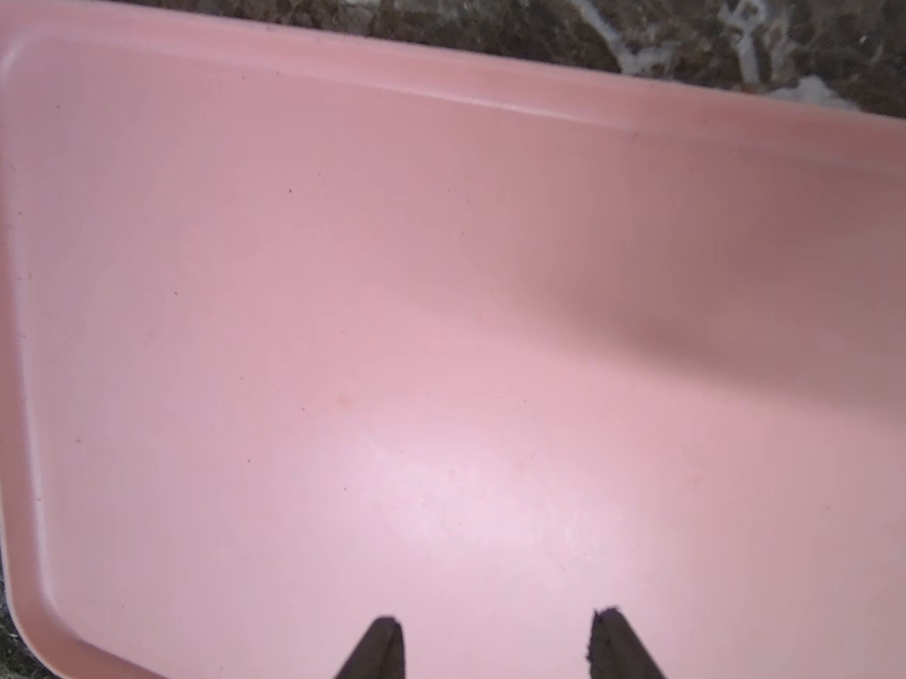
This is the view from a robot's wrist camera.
Q: how far is the salmon-pink tray at column 482, row 347 away from the gripper tips
A: Something like 8.4 cm.
